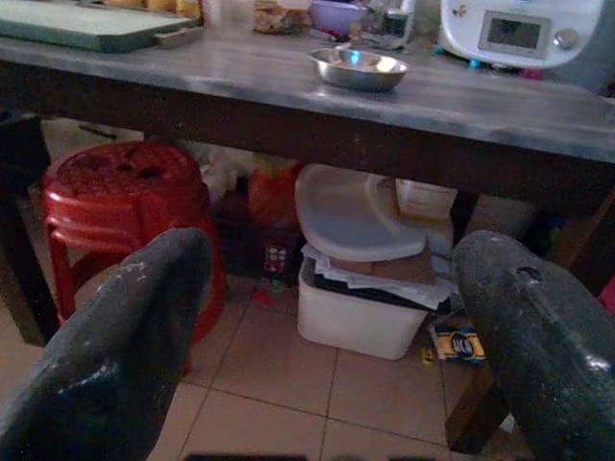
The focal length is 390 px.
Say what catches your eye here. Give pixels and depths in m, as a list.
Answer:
- white appliance [509, 34]: 0.748 m

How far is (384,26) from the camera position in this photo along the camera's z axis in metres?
0.913

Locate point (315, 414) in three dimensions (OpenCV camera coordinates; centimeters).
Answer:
(0.4, 41.8, 87.8)

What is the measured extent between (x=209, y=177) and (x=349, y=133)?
0.641 meters

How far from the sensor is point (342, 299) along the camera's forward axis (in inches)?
35.21

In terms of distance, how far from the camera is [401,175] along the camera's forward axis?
507 mm

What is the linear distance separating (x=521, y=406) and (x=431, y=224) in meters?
1.003

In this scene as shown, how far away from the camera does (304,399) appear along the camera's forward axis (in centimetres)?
90.3

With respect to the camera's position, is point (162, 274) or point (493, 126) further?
point (493, 126)

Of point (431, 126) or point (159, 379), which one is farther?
point (431, 126)

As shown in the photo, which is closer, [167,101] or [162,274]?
[162,274]

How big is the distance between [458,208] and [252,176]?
0.584 metres

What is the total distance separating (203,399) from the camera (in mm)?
878

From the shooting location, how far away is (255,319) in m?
1.065

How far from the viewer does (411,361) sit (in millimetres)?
1013

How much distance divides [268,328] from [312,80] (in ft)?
2.360

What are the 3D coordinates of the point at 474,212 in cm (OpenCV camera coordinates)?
(44.2, -4.8, 107.3)

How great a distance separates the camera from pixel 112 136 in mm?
1077
